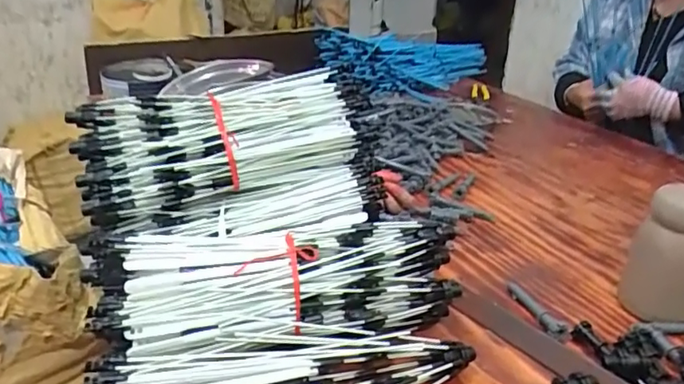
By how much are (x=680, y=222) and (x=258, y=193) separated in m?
0.438

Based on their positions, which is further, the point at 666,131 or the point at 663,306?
the point at 666,131

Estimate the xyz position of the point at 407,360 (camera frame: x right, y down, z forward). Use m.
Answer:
(0.058, 0.149, 0.503)

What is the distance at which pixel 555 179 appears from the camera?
964mm

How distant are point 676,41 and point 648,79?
0.123 m

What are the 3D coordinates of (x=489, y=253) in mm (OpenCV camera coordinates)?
(191, 80, 739)

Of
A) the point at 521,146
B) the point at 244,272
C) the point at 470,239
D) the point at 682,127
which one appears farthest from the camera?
the point at 682,127

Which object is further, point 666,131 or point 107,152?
point 666,131

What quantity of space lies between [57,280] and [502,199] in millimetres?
630

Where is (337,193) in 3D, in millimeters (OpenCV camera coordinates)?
(-5, 2, 638)

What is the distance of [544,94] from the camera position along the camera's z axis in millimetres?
2326

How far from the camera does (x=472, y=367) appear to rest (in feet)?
1.736

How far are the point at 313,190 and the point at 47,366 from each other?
434 millimetres

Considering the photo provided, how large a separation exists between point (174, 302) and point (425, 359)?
8.82 inches

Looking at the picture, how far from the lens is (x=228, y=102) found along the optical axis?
2.243 ft

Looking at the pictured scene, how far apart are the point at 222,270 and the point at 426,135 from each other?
65.2 centimetres

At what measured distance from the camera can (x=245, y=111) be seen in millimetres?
657

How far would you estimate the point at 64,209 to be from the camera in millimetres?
2230

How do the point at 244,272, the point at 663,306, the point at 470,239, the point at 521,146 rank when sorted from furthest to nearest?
the point at 521,146 > the point at 470,239 > the point at 663,306 > the point at 244,272

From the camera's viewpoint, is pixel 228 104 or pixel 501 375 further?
pixel 228 104

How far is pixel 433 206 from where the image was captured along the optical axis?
2.682 feet

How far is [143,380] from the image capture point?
0.482m

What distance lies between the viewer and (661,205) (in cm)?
57.6
